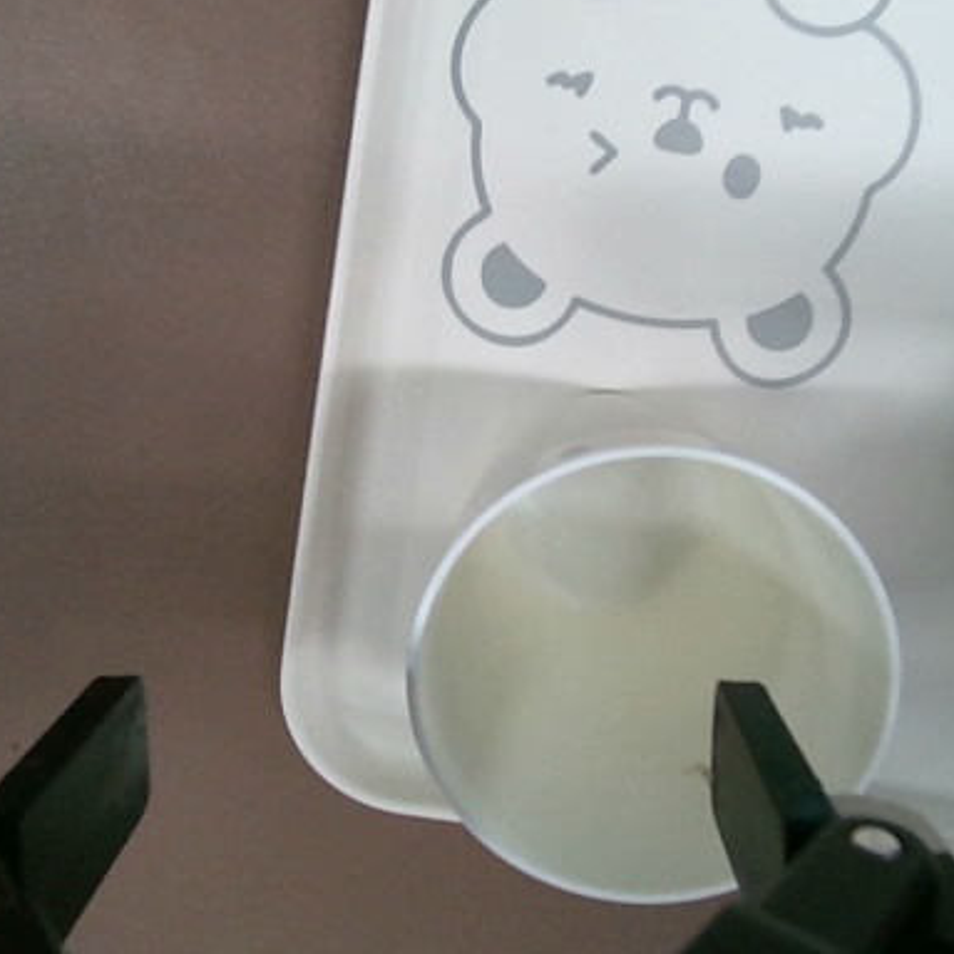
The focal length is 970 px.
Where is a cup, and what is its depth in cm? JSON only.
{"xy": [634, 567], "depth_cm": 23.4}
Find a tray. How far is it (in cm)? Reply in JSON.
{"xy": [875, 185], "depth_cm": 21.9}
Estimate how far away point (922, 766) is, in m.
0.25
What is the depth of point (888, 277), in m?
0.22
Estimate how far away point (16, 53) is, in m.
0.21
